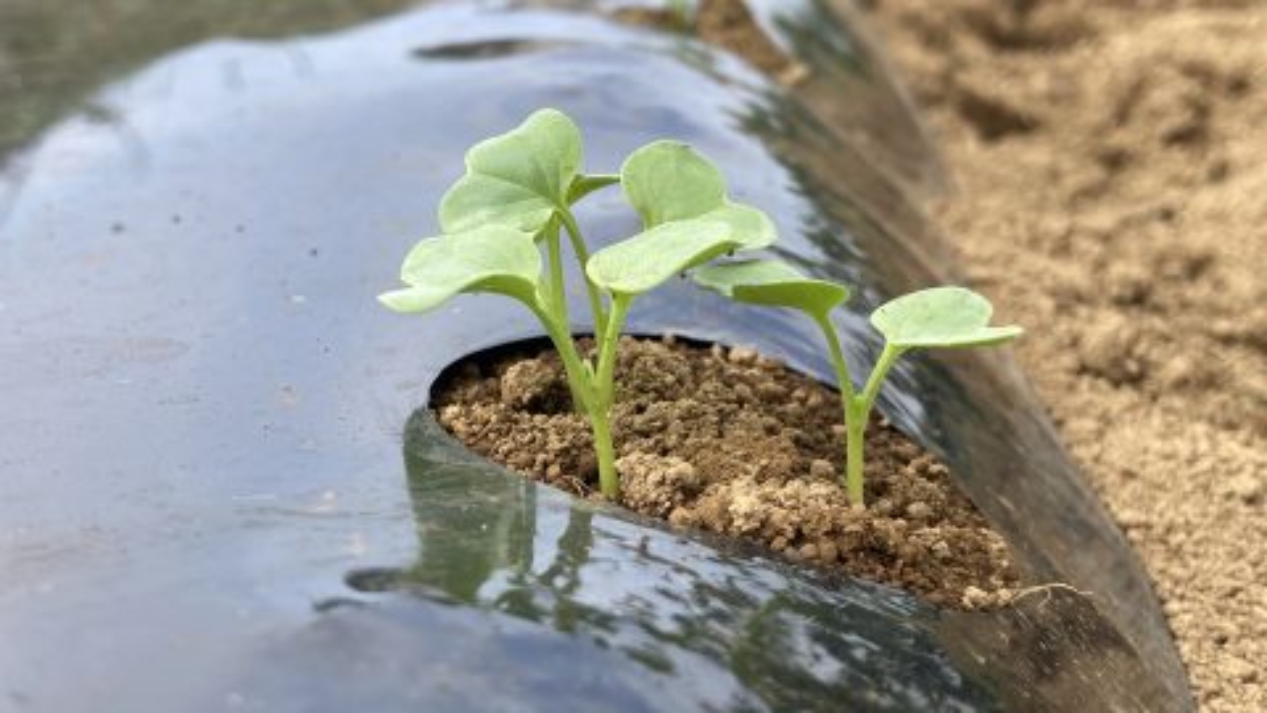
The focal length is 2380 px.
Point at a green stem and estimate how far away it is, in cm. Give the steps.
Position in the image: (608, 397)
Edges: (603, 495), (616, 294)
Size in pixels = √((616 − 603)² + (495 − 294)²) = 201 px
Real size ≈ 2.6 cm
Depth = focal length × real size / size in pixels = 2380 × 2.6 / 201 = 30.8 cm
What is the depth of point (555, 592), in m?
0.29
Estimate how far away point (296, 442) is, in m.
0.32
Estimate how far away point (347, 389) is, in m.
0.33
